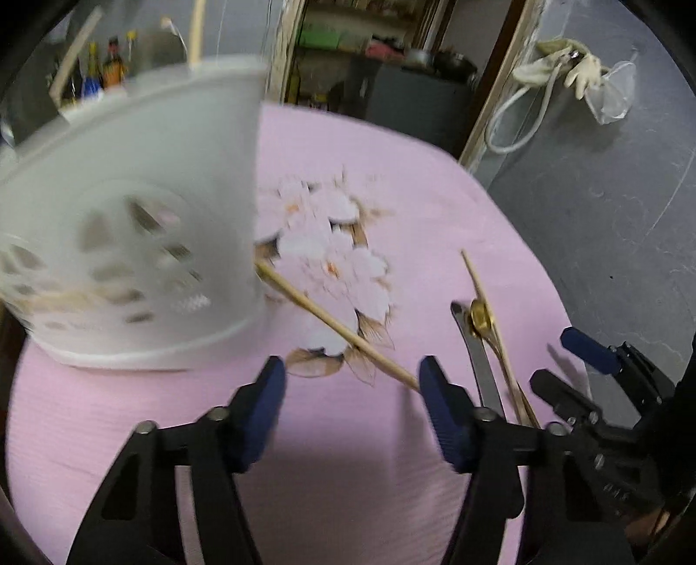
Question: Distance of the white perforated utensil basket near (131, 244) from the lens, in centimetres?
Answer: It's about 6.0 centimetres away.

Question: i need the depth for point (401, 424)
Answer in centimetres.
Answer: I'd estimate 13.1 centimetres.

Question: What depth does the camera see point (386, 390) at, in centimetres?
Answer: I'd say 14.3 centimetres.

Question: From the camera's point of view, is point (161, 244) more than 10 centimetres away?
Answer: No

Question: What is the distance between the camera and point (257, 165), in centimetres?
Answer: It's 24.9 centimetres away.

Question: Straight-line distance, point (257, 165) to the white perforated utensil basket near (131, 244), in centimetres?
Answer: Around 22.8 centimetres.

